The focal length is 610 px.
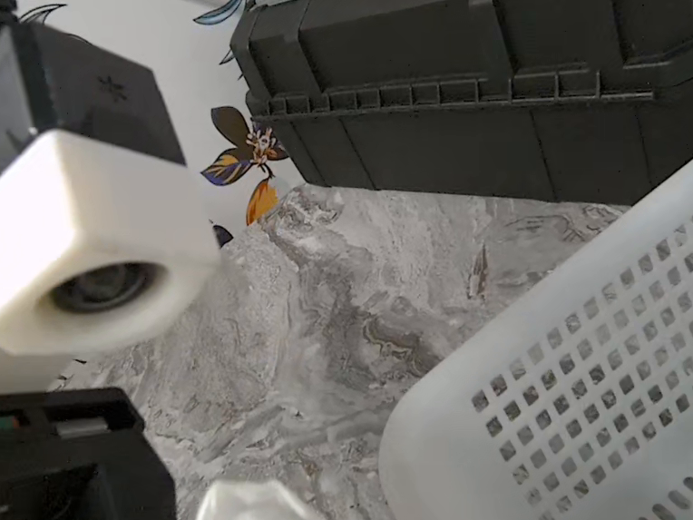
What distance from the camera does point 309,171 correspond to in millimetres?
628

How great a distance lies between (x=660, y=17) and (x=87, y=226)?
0.362 meters

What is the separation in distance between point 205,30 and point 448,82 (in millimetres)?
326

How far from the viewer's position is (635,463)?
0.976 feet

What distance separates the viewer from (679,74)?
34.6 cm

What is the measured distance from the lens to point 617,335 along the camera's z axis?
28.1cm

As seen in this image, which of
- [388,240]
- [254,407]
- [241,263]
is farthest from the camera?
[241,263]

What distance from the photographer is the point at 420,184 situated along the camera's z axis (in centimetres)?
55.1

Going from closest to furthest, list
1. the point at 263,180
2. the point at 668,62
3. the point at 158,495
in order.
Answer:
the point at 158,495
the point at 668,62
the point at 263,180

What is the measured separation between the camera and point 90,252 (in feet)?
0.226

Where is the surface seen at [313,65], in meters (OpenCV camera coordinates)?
(-0.030, -0.155, 0.514)

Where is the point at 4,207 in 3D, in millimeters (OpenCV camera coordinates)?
(-42, -6, 74)

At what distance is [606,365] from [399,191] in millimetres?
318

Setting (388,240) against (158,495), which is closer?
(158,495)

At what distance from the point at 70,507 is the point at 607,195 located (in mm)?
404

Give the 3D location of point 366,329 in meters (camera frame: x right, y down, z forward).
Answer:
(0.013, 0.048, 0.462)

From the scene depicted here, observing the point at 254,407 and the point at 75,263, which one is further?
the point at 254,407

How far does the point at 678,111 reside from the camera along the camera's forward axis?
14.26 inches

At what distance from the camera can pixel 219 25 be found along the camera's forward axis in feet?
2.144

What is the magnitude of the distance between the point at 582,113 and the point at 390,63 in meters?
0.148

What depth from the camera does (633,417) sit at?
29.4cm

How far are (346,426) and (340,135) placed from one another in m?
0.257

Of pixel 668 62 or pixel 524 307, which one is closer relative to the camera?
pixel 524 307
